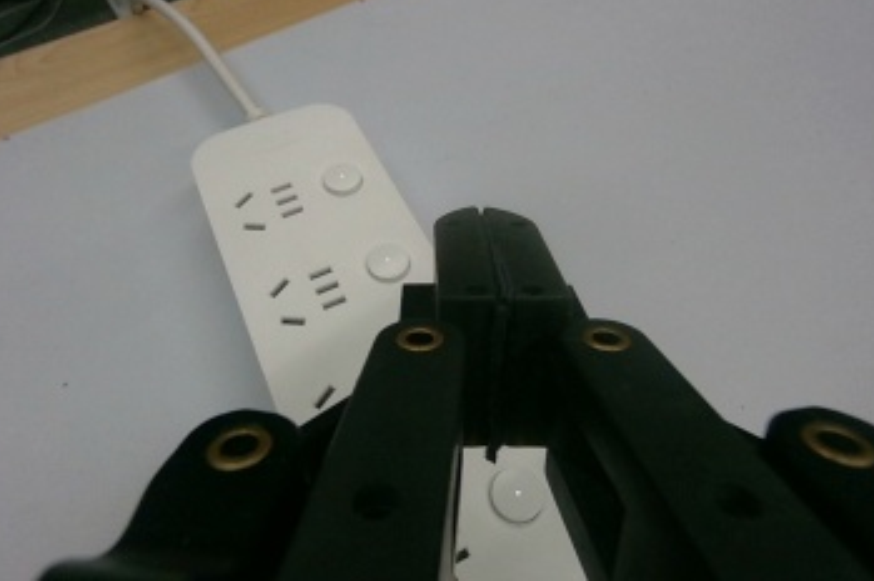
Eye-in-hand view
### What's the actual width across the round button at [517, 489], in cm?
The round button at [517, 489]: about 1.3 centimeters.

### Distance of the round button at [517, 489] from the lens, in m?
Roughly 0.143 meters from the viewpoint.

